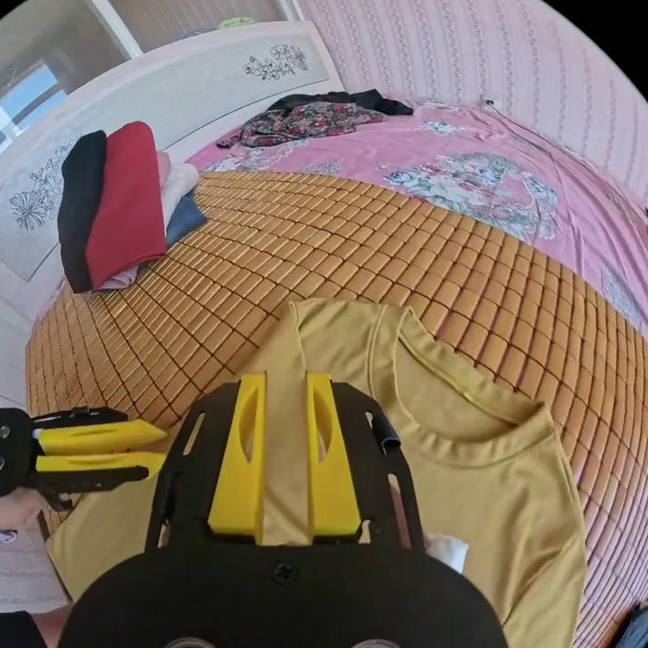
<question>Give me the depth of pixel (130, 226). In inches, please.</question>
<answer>13.7</answer>
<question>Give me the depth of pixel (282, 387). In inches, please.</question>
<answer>9.2</answer>
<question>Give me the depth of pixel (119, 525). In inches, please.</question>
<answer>6.1</answer>
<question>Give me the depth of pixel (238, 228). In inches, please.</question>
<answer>16.2</answer>
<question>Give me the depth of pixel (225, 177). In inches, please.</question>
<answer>23.3</answer>
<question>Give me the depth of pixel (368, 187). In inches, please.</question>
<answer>16.7</answer>
